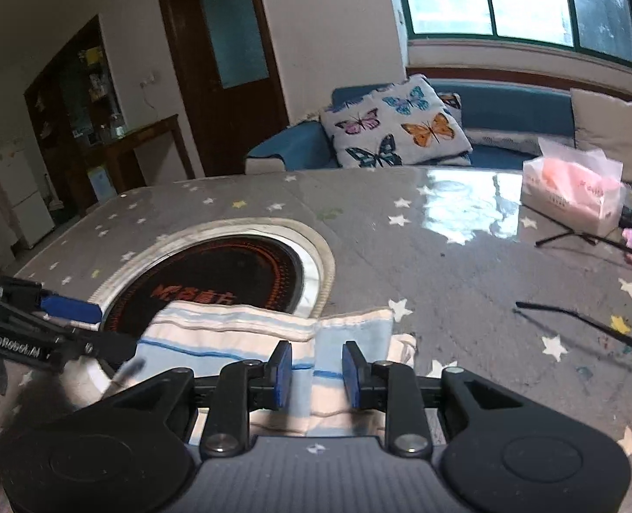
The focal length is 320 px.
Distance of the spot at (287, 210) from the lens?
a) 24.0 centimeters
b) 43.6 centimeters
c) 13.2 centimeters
b
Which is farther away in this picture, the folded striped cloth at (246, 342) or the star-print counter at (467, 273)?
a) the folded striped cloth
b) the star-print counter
b
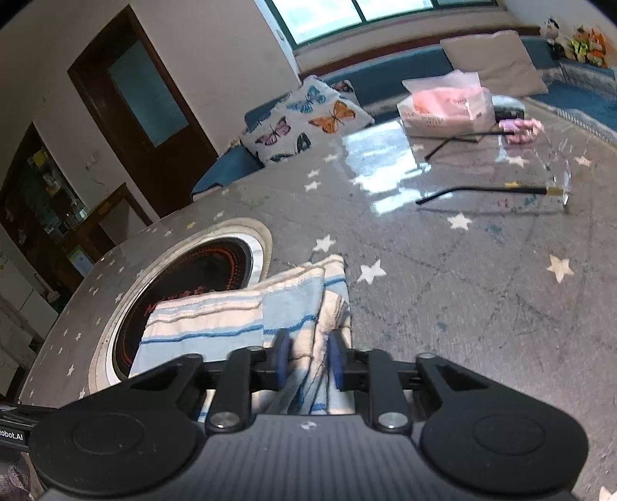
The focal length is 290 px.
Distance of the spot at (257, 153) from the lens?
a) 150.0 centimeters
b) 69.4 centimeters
a
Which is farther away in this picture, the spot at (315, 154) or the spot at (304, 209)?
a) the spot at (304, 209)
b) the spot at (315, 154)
b
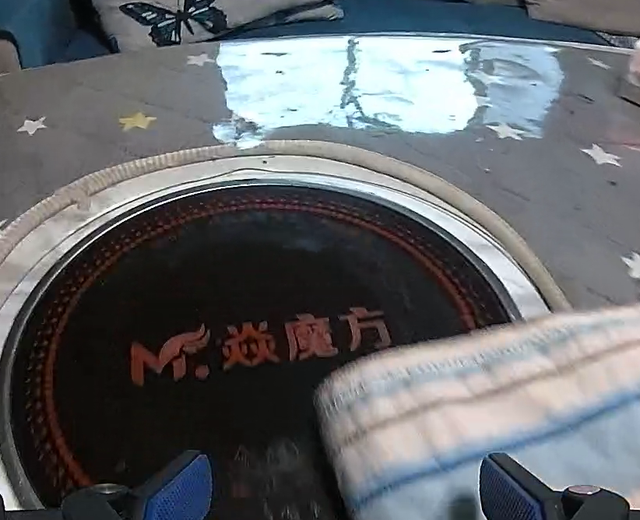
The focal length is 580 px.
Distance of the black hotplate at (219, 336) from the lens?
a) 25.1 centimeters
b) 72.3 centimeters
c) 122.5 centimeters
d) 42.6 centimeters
a
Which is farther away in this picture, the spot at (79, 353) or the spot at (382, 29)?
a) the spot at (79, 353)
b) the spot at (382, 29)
b
